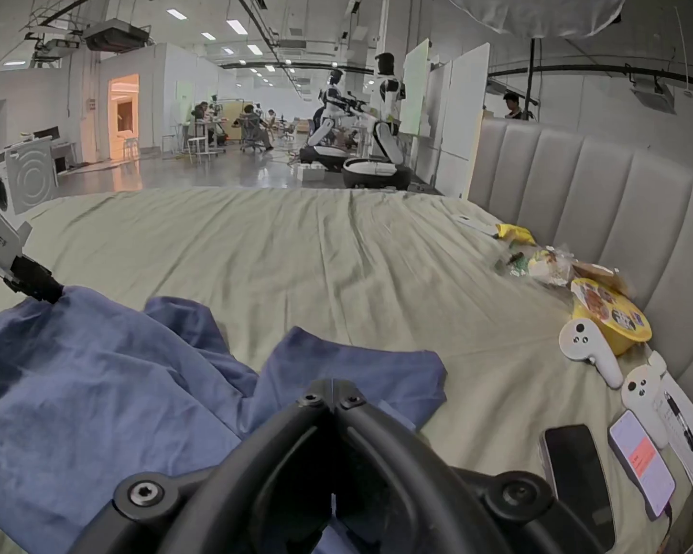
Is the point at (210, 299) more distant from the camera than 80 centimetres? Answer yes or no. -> No.
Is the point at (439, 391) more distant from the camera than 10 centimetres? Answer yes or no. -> Yes.
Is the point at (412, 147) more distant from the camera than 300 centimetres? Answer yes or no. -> Yes.
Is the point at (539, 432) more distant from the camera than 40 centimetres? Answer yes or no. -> No.
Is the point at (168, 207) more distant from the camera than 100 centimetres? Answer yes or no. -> No.
